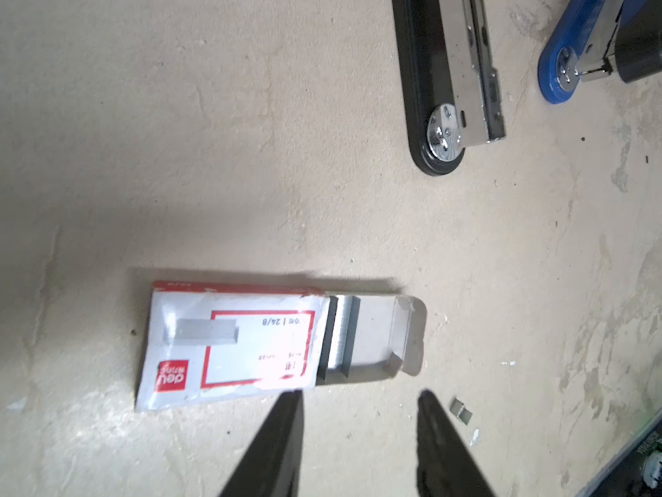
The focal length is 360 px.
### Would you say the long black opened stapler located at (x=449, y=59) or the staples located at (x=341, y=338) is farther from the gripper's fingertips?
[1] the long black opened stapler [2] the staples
1

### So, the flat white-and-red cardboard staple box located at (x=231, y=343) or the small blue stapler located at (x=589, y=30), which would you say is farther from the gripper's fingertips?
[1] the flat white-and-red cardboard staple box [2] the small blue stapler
2

